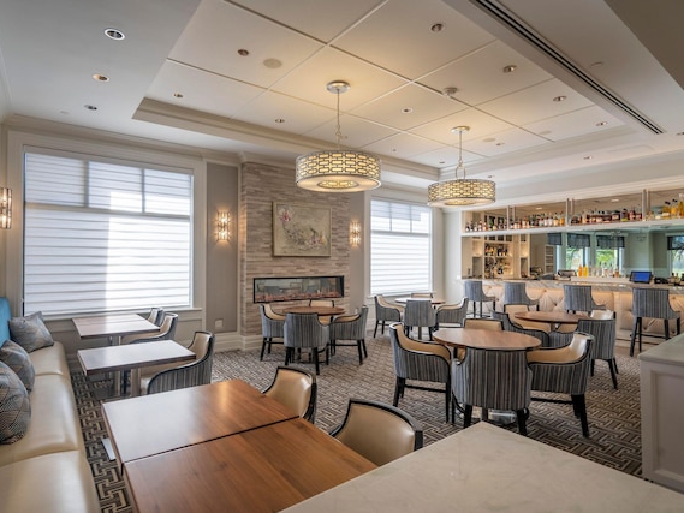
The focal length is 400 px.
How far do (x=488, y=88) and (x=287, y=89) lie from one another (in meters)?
2.23

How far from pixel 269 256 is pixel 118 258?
90.0 inches

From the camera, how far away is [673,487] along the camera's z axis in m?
2.40

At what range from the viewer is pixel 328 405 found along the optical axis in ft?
13.5

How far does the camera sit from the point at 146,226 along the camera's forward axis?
5976 millimetres

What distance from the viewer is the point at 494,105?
500 centimetres

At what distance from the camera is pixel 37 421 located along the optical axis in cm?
251

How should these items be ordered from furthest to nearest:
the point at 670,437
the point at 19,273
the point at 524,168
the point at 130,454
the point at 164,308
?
the point at 524,168 → the point at 164,308 → the point at 19,273 → the point at 670,437 → the point at 130,454

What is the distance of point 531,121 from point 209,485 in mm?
5845

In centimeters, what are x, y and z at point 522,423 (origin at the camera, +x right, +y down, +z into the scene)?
(140, 130, 318)

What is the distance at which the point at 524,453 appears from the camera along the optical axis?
122 cm

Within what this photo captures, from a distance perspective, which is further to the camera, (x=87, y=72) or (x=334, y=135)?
(x=334, y=135)

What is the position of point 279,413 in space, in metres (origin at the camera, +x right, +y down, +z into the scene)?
(-0.32, 0.80, 2.04)

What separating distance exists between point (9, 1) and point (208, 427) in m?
3.04

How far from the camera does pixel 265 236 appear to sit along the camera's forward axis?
6792 millimetres

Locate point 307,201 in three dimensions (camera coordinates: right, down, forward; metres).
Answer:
(-0.64, -1.01, 7.36)

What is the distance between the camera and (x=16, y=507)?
64.9 inches

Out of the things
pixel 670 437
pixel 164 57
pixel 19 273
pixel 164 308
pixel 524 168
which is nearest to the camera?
pixel 670 437

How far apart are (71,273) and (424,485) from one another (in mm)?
5790

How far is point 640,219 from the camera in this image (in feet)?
22.6

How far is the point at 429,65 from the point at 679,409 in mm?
3371

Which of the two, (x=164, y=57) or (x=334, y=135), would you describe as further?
(x=334, y=135)
